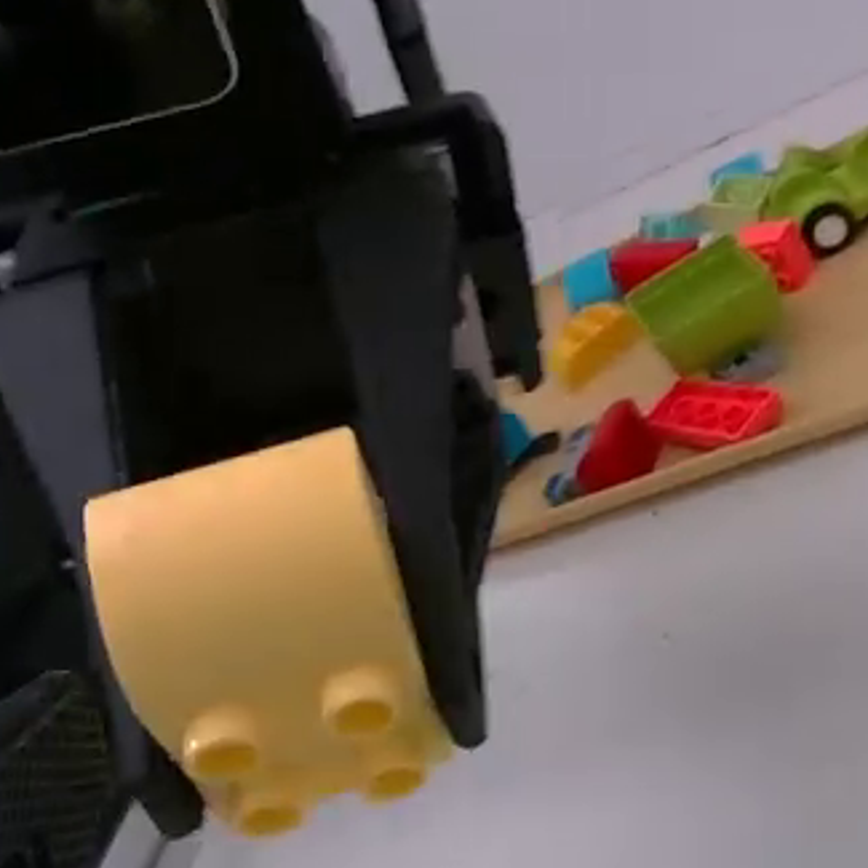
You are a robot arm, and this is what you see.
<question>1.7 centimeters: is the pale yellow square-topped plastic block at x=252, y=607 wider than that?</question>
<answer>yes</answer>
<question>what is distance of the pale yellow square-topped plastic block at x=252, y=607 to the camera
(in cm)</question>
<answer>11.8 centimeters</answer>
